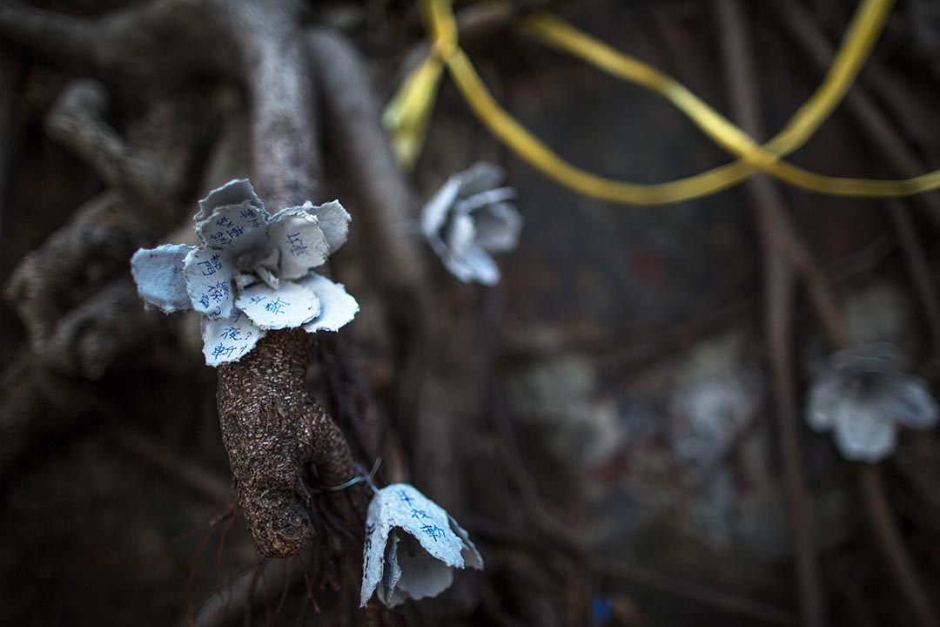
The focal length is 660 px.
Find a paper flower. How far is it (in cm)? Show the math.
Pixel: (249, 272)
Endpoints: (138, 283), (345, 239)
Size in the image = sqrt((345 - 138)**2 + (283 - 239)**2) = 212 px
True size ~ 7.5 cm
Depth = focal length * true size / size in the image = 660 * 7.5 / 212 = 23.3 cm
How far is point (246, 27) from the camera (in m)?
0.35
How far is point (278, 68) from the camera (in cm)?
34.0
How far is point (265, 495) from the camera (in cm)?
22.0
